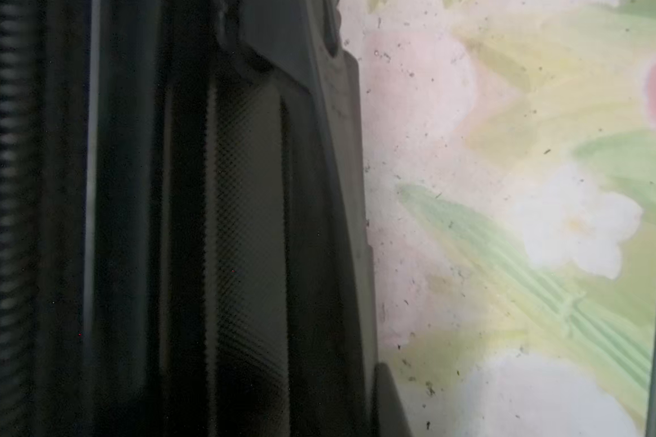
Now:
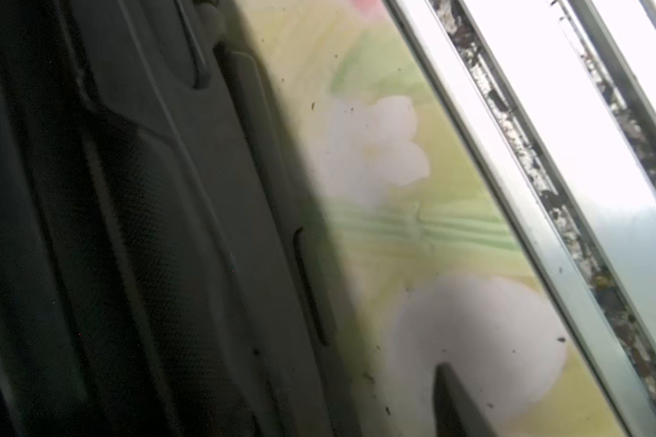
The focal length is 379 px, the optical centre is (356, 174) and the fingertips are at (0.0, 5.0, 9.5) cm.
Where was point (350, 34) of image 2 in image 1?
[628, 123]
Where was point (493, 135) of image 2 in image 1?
out of view
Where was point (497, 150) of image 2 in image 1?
out of view
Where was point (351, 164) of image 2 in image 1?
[547, 220]
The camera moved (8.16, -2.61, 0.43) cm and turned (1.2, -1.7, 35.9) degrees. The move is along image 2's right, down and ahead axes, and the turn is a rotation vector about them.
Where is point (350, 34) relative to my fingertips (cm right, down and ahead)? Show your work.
Match in image 1: (628, 123)
Lens distortion: small
With the camera's turn undone = (628, 123) rotated by (-1.2, 1.7, -35.9) degrees = (562, -25)
Parallax in x = 562 - 350 = 212 px
Pixels from centre = 562 - 356 = 206 px
Depth = (focal length × move right - pixels from centre × move ahead) / parallax = (379 × 8.16 - 206 × 0.43) / 212 = (3092.64 - 88.58) / 212 = 3004.06 / 212 = 14.2 cm
Right of the camera ≈ -0.2 cm
Down from the camera ≈ -4.9 cm
Offset = (right, down, depth) - fingertips = (-0.2, -4.9, 14.2) - (0.0, 5.0, 9.5) = (-0.2, -9.9, 4.7) cm
Would the fingertips close on that exact spot? no
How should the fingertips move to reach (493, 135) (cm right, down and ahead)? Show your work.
Match in image 1: out of view, so can't triangulate
Depth by eye ≈ 13.1 cm
Right of the camera = (x - centre x) × depth / focal length = (493 - 356) × 13.1 / 379 = 4.7 cm
Down from the camera = (y - centre y) × depth / focal length = (135 - 174) × 13.1 / 379 = -1.3 cm
Offset = (right, down, depth) - fingertips = (4.7, -1.3, 13.1) - (0.0, 5.0, 9.5) = (4.7, -6.3, 3.6) cm
Would the fingertips close on that exact spot? no
